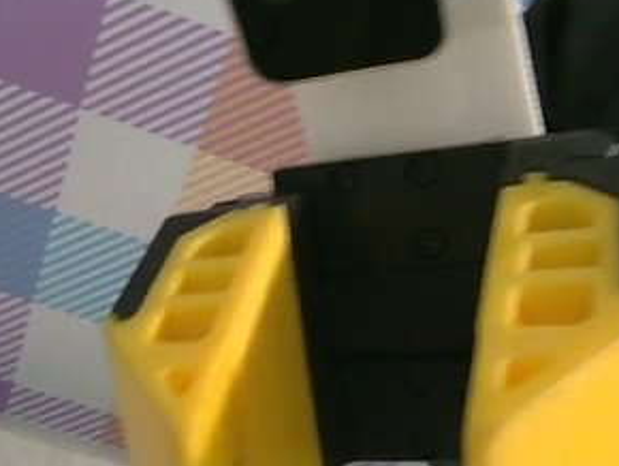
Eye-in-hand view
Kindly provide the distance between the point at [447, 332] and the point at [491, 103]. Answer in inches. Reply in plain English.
It's about 1.9 inches.
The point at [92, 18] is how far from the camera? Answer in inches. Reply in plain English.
Roughly 23.1 inches.
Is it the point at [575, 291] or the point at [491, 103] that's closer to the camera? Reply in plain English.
It looks like the point at [575, 291] is nearer.
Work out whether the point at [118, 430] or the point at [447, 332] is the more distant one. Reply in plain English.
Looks like the point at [118, 430].
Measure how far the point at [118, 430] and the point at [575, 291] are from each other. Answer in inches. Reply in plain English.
Straight line: 26.9 inches.
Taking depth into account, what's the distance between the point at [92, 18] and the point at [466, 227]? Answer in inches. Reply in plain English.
Somewhere around 18.8 inches.
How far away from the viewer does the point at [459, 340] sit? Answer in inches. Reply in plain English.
Estimated at 7.0 inches.
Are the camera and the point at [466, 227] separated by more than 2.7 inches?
Yes
